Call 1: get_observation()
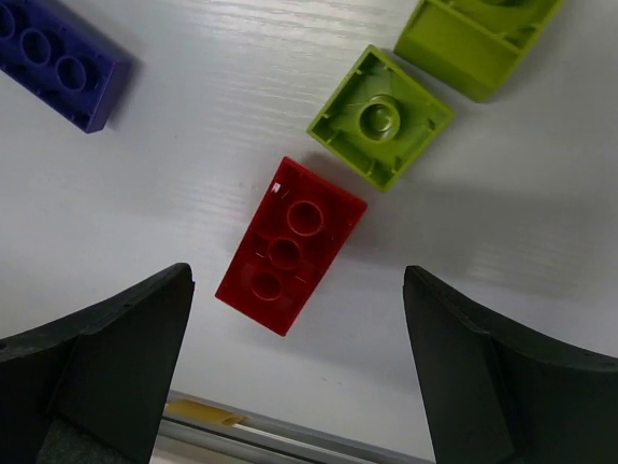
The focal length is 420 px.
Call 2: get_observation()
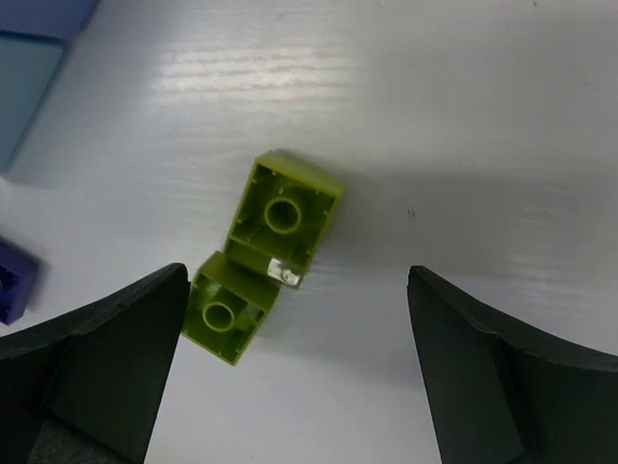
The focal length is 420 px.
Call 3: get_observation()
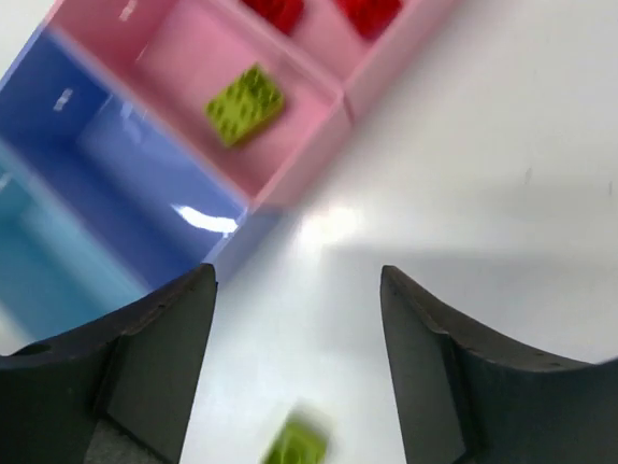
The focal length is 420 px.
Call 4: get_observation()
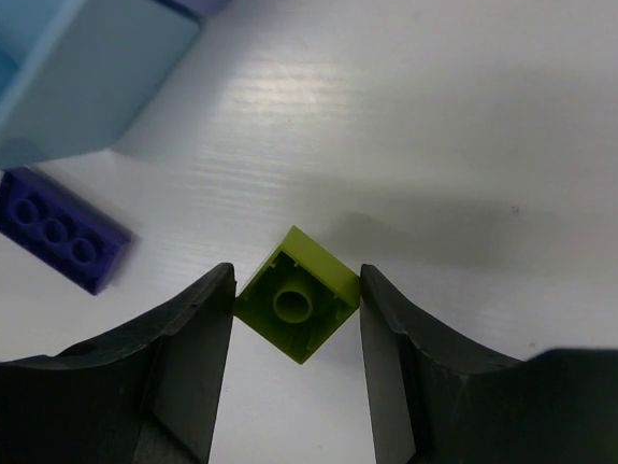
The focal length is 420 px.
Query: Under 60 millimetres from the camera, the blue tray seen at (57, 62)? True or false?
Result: False
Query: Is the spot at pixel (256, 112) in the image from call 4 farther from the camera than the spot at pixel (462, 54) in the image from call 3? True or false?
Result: False
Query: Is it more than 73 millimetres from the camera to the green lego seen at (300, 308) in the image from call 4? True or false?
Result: True
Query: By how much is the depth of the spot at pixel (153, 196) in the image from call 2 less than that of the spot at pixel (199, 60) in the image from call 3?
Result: 112 millimetres
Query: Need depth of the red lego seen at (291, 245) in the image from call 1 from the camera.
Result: 152 millimetres
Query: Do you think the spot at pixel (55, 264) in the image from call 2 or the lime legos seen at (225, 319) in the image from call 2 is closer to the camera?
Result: The lime legos seen at (225, 319) in the image from call 2
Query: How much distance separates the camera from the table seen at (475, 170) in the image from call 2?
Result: 152 millimetres
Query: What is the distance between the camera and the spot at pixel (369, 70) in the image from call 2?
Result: 147 millimetres
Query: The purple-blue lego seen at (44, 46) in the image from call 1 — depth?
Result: 158 millimetres
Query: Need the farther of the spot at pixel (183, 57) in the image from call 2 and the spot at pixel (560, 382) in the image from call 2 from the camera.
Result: The spot at pixel (183, 57) in the image from call 2
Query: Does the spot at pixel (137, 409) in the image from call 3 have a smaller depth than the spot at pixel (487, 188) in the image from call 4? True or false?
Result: True
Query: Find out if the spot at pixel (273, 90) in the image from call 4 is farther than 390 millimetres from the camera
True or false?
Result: False
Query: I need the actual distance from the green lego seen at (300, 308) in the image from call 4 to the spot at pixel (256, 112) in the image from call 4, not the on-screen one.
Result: 87 millimetres
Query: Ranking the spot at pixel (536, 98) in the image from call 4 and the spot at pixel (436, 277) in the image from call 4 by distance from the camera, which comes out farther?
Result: The spot at pixel (436, 277) in the image from call 4
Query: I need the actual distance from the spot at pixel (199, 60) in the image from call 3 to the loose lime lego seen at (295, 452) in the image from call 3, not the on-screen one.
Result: 267 millimetres
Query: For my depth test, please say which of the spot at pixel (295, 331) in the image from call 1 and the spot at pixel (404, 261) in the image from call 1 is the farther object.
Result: The spot at pixel (295, 331) in the image from call 1
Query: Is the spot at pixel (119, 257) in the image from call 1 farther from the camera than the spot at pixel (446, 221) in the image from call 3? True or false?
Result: False
